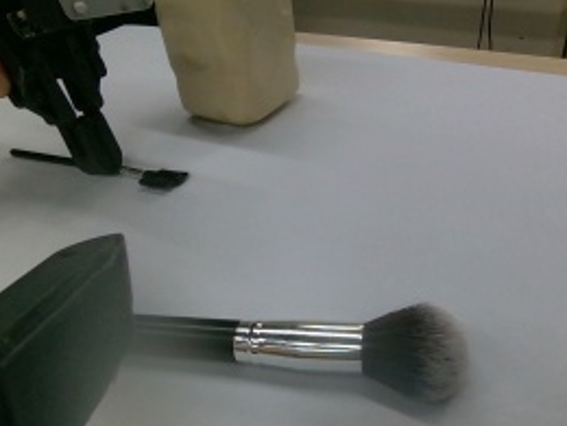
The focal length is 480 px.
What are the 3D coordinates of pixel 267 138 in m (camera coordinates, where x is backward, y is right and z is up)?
(-0.355, -0.011, 0.055)

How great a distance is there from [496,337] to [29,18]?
0.957ft

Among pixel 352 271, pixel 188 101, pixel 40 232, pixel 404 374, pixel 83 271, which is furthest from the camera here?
pixel 188 101

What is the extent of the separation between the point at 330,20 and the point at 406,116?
143.9 centimetres

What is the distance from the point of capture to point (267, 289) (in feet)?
0.750

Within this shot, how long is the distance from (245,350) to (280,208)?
11.1cm

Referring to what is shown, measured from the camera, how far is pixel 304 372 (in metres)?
0.188

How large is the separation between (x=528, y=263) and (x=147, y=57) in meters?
0.475

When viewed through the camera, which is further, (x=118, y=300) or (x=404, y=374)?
(x=404, y=374)

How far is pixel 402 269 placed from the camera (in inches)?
8.90

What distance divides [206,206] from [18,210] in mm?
127

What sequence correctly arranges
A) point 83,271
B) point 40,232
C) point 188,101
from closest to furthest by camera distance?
1. point 83,271
2. point 40,232
3. point 188,101

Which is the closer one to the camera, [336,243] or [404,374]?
[404,374]

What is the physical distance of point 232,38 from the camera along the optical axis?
0.328 m

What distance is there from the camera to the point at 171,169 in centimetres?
33.7

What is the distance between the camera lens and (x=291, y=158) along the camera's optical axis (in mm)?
326

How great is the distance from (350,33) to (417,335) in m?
1.629

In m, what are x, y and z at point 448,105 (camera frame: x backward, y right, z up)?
(-0.360, 0.128, 0.083)

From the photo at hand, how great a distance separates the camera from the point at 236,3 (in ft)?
1.040

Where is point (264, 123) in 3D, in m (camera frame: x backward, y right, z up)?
(-0.375, -0.014, 0.070)

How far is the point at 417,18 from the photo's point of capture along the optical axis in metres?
1.471

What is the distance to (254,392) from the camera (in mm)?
185

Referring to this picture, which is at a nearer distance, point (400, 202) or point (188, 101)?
point (400, 202)
